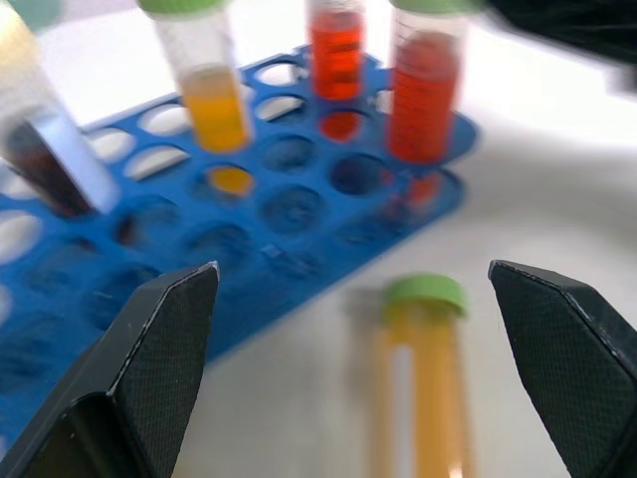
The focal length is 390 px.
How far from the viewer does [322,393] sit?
163mm

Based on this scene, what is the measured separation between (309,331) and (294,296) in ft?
0.057

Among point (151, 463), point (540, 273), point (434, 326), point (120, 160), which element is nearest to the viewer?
point (151, 463)

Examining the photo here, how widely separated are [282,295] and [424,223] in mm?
86

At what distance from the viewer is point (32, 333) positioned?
5.59 inches

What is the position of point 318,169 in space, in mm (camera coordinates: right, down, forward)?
(0, -32, 183)

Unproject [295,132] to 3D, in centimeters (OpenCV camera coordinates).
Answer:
(-1.1, -5.4, 20.0)

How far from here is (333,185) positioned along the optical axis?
0.177 m

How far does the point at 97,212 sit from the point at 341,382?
12.9 centimetres

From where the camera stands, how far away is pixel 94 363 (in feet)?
0.197

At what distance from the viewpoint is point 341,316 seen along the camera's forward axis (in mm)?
185

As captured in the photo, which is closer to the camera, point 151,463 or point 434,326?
point 151,463

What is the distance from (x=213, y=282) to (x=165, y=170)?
112 mm

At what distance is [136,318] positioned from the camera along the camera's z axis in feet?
0.222

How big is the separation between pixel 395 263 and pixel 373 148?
0.191 feet

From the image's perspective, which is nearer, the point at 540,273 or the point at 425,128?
the point at 540,273

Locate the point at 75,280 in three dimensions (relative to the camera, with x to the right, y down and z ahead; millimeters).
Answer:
(-94, 16, 152)

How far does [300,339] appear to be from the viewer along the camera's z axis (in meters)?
0.179

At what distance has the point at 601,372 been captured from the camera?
62mm

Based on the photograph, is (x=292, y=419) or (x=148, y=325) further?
(x=292, y=419)

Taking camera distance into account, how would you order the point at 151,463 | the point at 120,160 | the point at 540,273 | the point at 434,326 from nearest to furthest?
the point at 151,463 → the point at 540,273 → the point at 434,326 → the point at 120,160

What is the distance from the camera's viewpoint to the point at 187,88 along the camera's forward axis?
0.562ft
